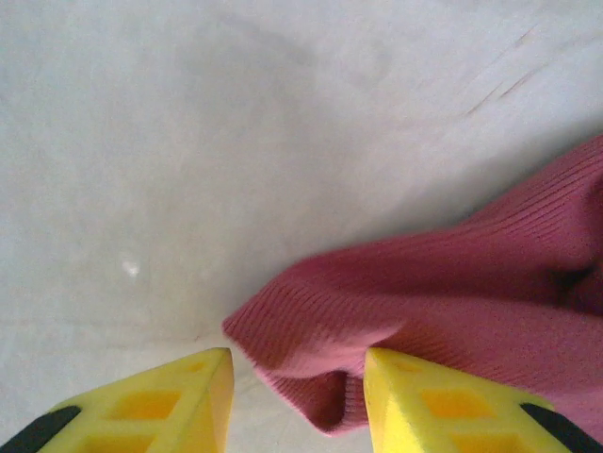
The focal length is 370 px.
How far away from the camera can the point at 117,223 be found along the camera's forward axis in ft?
0.290

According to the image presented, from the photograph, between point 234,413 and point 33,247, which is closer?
point 33,247

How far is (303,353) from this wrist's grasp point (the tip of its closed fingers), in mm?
5

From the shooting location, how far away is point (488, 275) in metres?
0.099

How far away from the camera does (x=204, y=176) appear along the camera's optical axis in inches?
3.44

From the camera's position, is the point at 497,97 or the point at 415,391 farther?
the point at 497,97

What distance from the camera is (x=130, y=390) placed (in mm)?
70

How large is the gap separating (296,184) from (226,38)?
3.5cm

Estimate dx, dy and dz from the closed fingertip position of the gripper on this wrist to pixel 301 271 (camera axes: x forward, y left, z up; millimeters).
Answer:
(2, -1, 24)

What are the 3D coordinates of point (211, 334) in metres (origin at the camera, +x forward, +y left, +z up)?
(0.102, 0.023, -0.029)

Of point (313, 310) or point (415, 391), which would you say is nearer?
point (415, 391)

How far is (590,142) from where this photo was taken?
3.67 inches

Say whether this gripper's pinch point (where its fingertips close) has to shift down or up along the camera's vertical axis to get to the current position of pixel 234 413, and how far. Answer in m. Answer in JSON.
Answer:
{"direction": "down", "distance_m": 0.022}

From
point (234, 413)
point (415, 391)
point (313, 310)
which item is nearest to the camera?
point (415, 391)

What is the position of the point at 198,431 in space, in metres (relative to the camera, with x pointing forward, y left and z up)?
(0.064, 0.017, -0.035)

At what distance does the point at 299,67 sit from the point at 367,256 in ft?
0.158

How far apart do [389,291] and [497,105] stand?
53 mm

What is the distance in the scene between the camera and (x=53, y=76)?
7.6 centimetres

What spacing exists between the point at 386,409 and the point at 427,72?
0.074m

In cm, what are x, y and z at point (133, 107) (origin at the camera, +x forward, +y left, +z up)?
(8.0, 3.6, 2.6)

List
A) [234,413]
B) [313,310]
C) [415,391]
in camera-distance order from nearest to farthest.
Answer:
[415,391]
[313,310]
[234,413]

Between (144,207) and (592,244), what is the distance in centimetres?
11.6

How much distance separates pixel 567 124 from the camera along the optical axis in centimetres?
9.4

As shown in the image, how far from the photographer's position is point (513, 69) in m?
0.088

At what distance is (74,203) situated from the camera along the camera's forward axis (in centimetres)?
8.5

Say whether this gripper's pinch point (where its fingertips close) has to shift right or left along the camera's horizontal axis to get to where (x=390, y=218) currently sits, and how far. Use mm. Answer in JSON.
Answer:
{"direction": "right", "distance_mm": 24}

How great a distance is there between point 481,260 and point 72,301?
107mm
